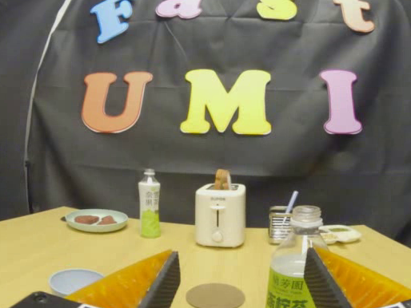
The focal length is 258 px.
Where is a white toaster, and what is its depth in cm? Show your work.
Location: (219, 215)
Opposite edges: (195, 215), (245, 215)
Span in pixels = 245 - 195 = 50 px
Real span ~ 11.9 cm
Distance = focal length * real span / span in pixels = 258 * 11.9 / 50 = 61.4 cm
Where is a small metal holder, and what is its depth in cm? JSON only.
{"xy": [279, 224], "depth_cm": 62.4}
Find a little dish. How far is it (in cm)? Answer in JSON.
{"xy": [341, 233], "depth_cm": 61.5}
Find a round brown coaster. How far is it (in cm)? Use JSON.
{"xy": [216, 297], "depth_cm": 32.5}
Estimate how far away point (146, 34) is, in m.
0.975
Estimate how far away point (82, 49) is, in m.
0.980
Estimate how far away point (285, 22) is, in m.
0.943
